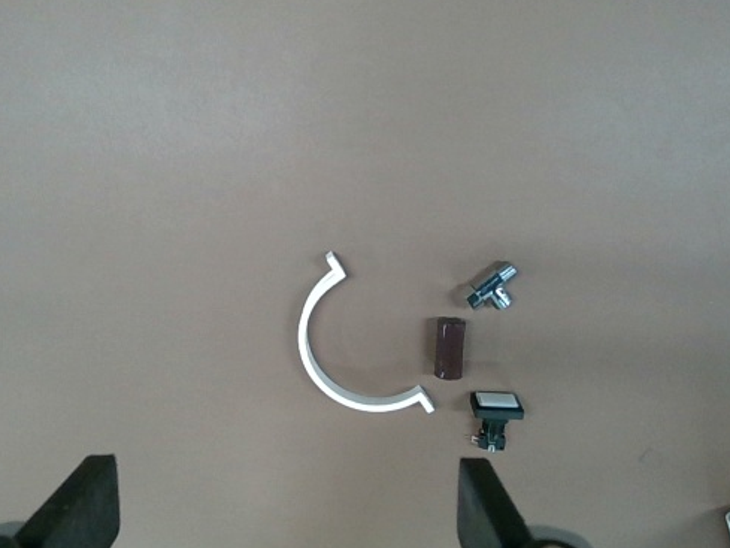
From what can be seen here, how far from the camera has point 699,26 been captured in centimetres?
57.7

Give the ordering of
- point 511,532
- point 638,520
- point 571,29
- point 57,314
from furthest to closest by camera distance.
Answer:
point 638,520 → point 57,314 → point 571,29 → point 511,532

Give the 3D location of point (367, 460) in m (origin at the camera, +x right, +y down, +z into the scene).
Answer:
(0.002, 0.210, 0.655)

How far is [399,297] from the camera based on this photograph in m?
0.621

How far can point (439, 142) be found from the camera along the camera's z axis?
592mm

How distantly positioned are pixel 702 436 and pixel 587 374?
0.148 meters

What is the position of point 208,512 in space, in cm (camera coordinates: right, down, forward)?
(-18.4, 28.0, 66.4)

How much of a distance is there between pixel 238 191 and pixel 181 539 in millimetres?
417

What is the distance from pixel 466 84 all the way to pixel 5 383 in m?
0.602

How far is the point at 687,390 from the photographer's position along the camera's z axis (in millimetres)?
646

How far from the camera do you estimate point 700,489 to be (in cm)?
66.8

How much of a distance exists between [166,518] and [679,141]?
69.5 cm

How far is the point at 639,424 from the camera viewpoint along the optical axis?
0.652m

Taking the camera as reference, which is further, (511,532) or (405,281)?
(405,281)

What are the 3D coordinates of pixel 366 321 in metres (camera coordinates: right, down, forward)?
(0.001, 0.051, 0.625)

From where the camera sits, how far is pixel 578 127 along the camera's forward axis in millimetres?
592

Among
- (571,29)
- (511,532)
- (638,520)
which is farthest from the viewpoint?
(638,520)

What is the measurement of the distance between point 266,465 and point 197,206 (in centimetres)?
30.1

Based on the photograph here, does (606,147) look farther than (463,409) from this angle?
No

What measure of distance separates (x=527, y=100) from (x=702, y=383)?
1.171ft

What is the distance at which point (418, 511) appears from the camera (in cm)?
66.8

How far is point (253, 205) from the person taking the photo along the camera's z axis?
1.968 ft
